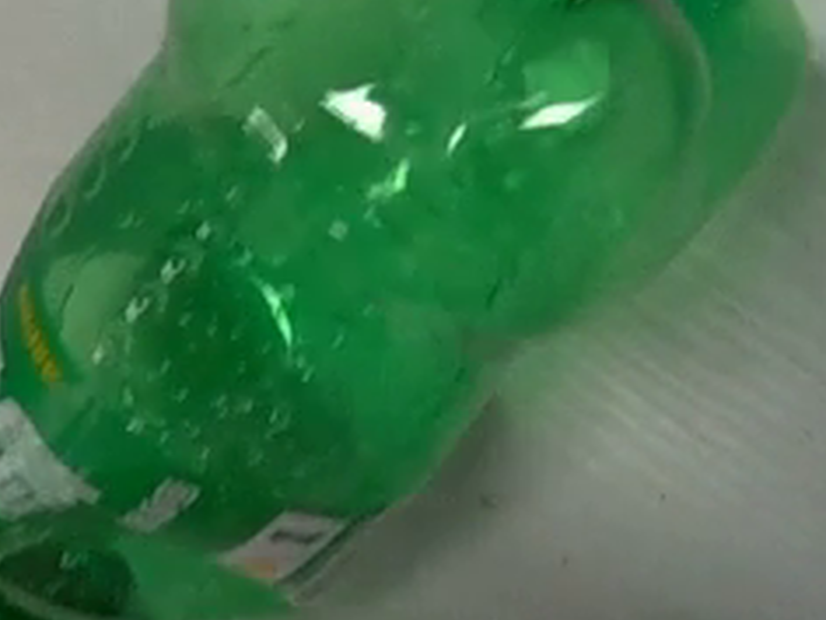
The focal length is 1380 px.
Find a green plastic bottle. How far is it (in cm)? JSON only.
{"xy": [453, 89], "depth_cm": 12.4}
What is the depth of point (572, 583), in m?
0.198
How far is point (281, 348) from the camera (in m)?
0.144
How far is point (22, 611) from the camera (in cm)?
21.9
